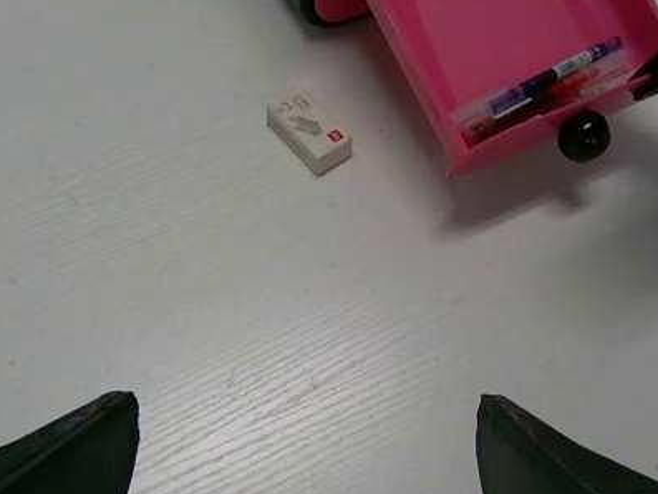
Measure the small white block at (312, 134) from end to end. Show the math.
Physical size ≈ 5.6 cm
Endpoints: (280, 102), (340, 162)
Apparent size = √((340 − 280)² + (162 − 102)²) = 85 px
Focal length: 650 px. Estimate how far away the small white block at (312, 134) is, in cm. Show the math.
Distance from the camera = focal length × physical size / apparent size = 650 × 5.6 / 85 = 42.8 cm
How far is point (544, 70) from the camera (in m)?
0.415
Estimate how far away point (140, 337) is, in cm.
37.8
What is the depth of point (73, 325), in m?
0.379
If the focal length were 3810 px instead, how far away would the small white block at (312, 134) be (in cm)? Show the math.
Distance from the camera = focal length × physical size / apparent size = 3810 × 5.6 / 85 = 251.0 cm
